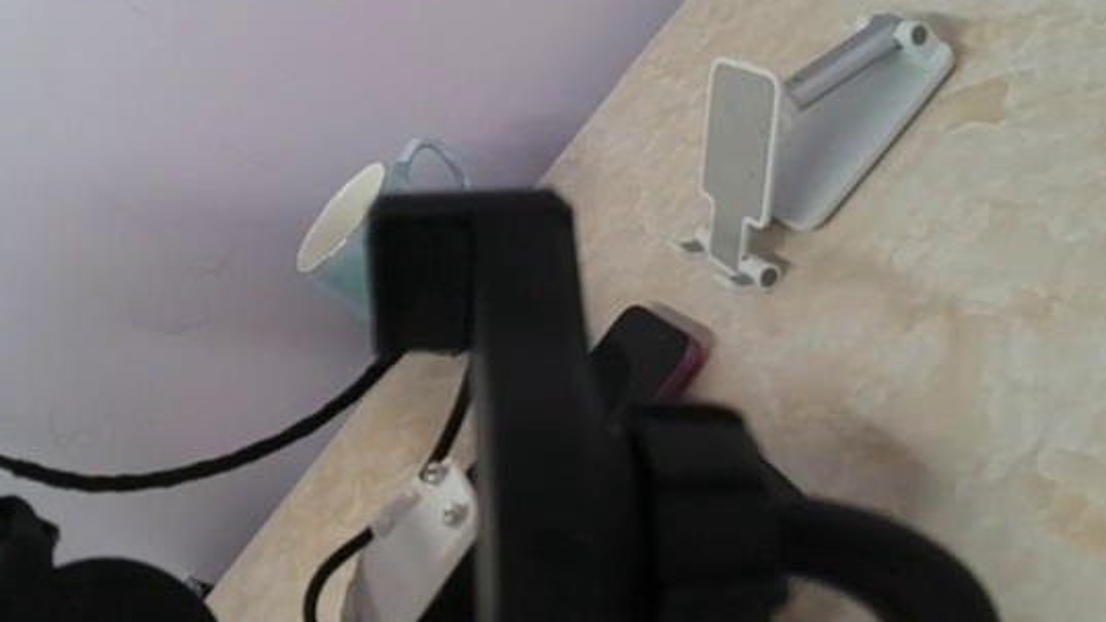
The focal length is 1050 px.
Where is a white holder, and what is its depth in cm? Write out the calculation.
Pixel: (800, 163)
Endpoints: (683, 249), (875, 17)
Size in the image = sqrt((875 - 683)^2 + (249 - 17)^2) = 301 px
Real size: about 14.4 cm
Distance = focal length * real size / size in the image = 1050 * 14.4 / 301 = 50.2 cm
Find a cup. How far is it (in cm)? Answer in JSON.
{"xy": [334, 252], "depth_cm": 59.3}
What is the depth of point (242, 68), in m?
0.697
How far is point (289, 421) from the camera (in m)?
0.778
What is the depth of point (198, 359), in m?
0.744
